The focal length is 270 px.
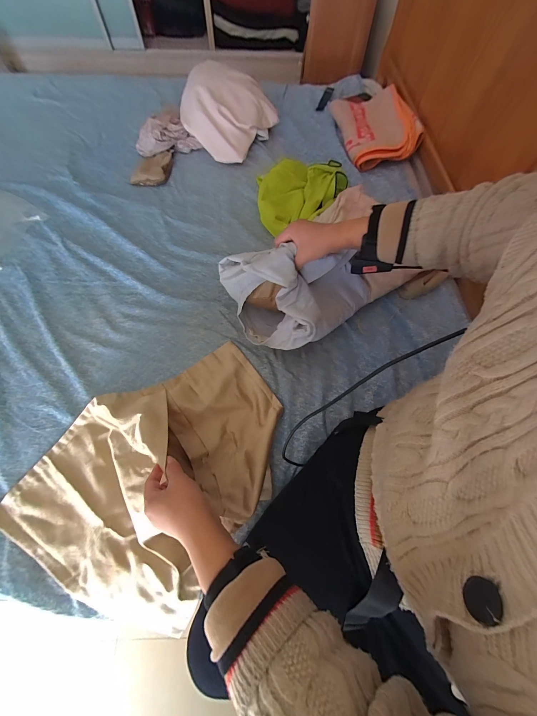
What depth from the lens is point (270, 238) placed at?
31.74 inches

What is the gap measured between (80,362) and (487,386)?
2.411ft

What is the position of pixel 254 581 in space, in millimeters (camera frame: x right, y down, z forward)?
(-13, 210, 250)

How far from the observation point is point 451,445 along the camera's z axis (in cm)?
20.6

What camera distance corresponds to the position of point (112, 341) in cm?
64.7

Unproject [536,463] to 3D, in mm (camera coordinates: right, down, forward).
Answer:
(171, 68, 170)

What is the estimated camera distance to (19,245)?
0.761 metres

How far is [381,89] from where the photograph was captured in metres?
1.051

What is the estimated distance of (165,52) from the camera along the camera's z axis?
1.849 meters

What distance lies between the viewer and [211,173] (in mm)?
909

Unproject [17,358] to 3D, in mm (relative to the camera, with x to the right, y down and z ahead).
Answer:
(-582, 0, 617)

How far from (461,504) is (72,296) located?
0.877 m

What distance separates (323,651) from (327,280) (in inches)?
19.99

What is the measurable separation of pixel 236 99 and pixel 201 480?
1178 mm

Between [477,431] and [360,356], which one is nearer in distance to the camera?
[477,431]

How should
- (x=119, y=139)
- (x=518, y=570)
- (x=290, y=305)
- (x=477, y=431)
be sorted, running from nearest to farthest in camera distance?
1. (x=518, y=570)
2. (x=477, y=431)
3. (x=290, y=305)
4. (x=119, y=139)

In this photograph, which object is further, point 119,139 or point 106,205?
point 119,139

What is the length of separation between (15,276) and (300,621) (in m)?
0.974

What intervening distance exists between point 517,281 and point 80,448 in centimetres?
71.4

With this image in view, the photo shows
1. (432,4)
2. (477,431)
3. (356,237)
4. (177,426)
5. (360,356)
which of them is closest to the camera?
(477,431)

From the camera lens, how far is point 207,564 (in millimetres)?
267

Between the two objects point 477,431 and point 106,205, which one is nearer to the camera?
point 477,431

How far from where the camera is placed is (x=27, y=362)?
24.14 inches
